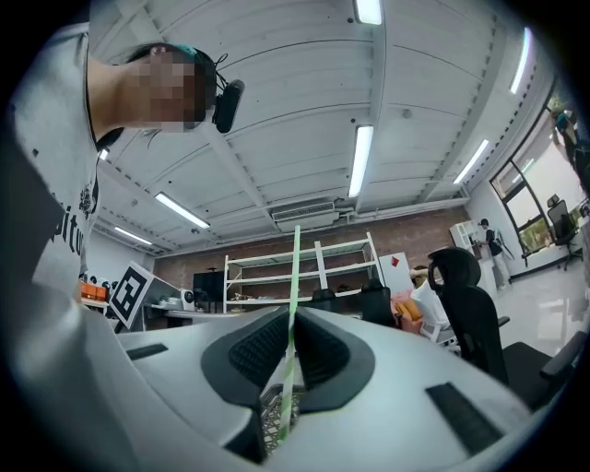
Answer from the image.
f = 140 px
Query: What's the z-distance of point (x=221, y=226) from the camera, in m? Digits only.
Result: 2.9
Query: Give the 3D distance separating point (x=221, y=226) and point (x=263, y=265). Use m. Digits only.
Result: 1.3
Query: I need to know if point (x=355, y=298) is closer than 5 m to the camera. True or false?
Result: True
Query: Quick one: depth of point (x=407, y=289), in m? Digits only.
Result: 1.7
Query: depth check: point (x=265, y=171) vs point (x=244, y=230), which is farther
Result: point (x=244, y=230)
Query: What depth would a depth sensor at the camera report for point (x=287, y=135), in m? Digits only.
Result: 1.4
